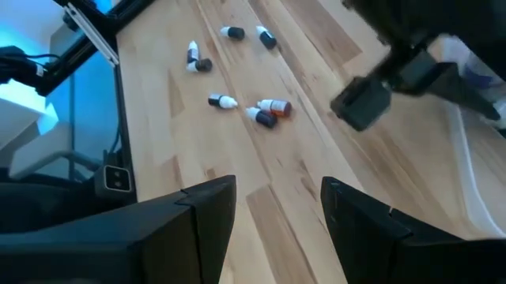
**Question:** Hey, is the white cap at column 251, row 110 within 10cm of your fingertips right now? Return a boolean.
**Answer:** false

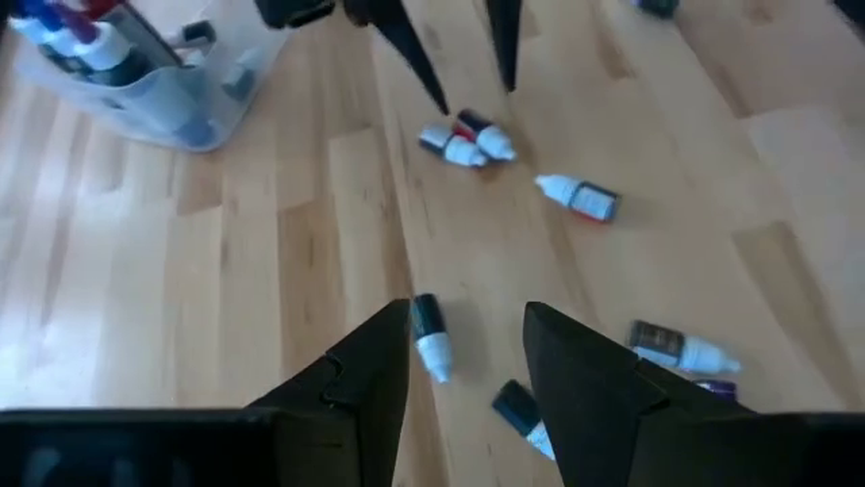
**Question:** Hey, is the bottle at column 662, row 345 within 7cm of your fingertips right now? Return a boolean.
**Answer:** false

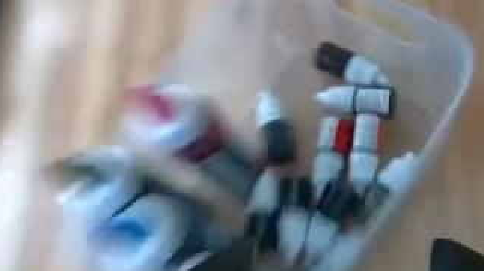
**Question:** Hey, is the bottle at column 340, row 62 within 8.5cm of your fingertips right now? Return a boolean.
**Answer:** false

